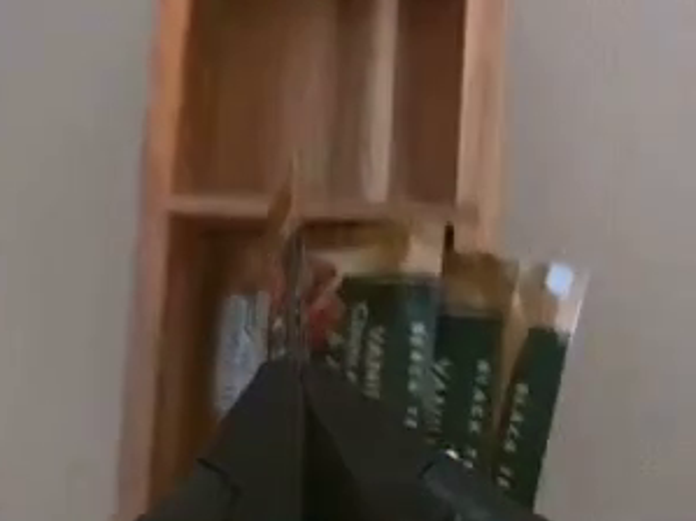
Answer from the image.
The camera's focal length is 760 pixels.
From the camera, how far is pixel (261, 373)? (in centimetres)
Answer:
9.9
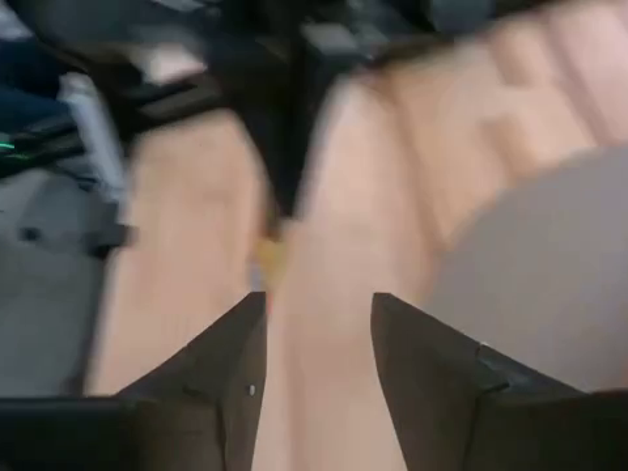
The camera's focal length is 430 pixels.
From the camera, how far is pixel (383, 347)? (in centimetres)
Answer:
9.8
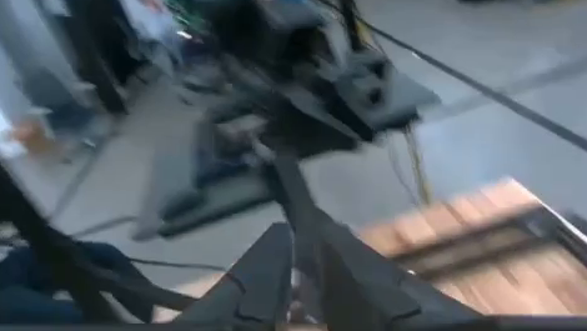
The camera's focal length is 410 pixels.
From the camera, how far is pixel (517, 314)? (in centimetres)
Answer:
58.7
